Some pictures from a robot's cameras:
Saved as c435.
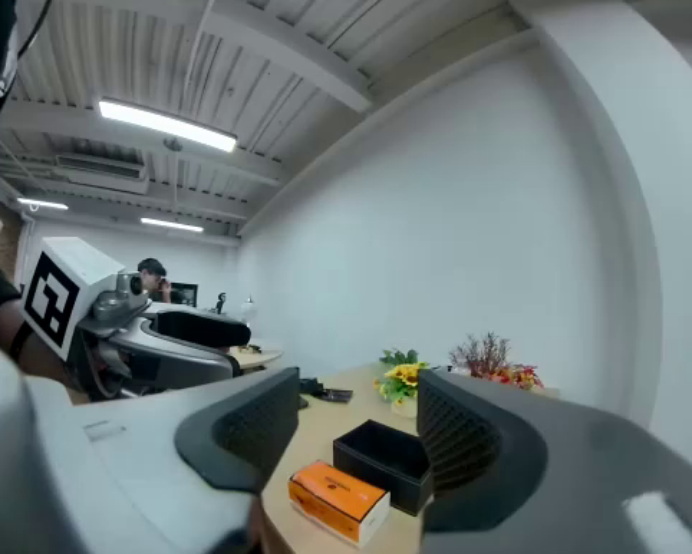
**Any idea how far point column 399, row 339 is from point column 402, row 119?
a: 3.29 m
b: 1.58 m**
b

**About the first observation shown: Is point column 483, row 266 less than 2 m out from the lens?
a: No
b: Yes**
b

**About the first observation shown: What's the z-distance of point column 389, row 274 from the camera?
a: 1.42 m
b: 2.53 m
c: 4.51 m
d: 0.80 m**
a

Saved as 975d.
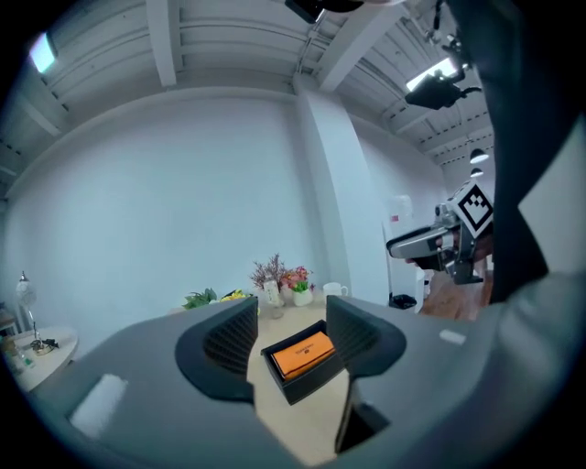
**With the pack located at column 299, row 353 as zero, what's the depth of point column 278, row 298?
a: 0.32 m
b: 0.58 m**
a

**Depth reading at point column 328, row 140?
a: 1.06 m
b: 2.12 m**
a

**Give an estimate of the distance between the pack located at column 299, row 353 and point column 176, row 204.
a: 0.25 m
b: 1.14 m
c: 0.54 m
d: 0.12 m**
b

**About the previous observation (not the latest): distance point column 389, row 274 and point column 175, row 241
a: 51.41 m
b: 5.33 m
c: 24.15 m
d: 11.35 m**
b

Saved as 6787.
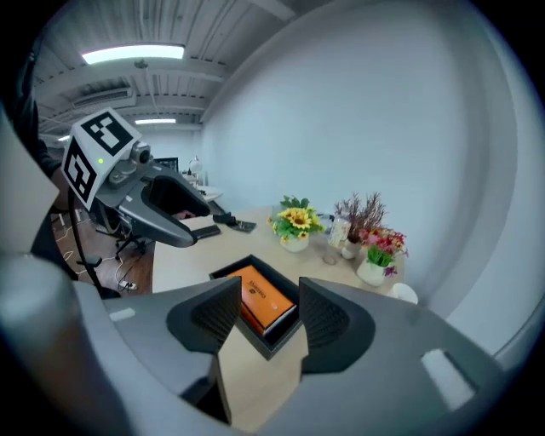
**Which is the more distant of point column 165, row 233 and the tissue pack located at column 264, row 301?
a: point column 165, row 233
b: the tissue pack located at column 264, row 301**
b

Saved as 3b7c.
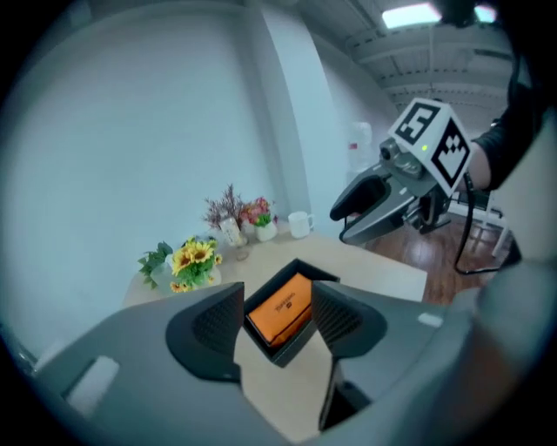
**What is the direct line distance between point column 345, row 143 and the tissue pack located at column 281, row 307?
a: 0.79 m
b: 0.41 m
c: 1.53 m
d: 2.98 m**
c

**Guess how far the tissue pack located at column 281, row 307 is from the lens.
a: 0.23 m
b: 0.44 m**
a

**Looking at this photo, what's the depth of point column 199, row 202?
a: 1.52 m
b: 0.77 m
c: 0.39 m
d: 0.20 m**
b

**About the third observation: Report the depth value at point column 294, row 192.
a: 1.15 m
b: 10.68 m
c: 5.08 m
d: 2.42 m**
a

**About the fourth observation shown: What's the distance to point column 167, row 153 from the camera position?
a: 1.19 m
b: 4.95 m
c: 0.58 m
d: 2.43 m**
c

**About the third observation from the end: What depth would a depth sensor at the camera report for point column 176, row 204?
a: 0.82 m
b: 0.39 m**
a

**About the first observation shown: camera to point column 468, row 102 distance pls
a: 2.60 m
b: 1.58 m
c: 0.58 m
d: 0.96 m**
d

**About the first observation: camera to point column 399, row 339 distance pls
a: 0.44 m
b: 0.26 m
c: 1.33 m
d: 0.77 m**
c

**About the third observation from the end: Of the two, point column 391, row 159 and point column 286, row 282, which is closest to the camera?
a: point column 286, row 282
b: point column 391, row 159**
a

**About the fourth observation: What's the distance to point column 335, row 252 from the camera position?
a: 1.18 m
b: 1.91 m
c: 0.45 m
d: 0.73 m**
c

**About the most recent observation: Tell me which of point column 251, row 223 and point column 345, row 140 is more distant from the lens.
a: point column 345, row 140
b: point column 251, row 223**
a

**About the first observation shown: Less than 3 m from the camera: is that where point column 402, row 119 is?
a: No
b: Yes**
b

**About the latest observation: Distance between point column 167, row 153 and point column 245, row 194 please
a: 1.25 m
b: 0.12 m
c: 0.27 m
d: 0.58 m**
d

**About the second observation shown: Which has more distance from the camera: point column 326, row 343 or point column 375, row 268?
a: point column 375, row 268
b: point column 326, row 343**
a

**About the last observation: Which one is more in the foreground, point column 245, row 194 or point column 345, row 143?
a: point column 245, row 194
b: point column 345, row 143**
a

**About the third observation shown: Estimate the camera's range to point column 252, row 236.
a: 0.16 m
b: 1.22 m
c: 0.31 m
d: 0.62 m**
d

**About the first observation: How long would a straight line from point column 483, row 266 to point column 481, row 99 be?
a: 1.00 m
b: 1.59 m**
a

